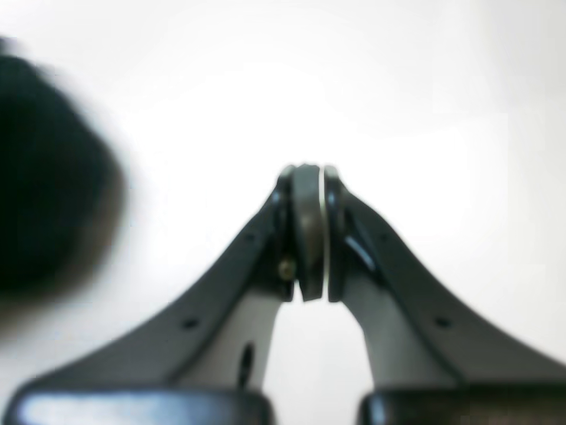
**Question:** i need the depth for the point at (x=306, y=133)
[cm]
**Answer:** 22.7 centimeters

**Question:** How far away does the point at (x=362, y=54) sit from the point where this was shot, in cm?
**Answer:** 26.3 centimeters

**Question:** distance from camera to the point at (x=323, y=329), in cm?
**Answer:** 17.1 centimeters

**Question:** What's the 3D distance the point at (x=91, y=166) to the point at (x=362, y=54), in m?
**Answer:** 0.216 meters

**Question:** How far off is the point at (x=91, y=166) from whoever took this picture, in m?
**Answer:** 0.208 meters

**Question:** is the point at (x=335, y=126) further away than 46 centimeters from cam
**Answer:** no

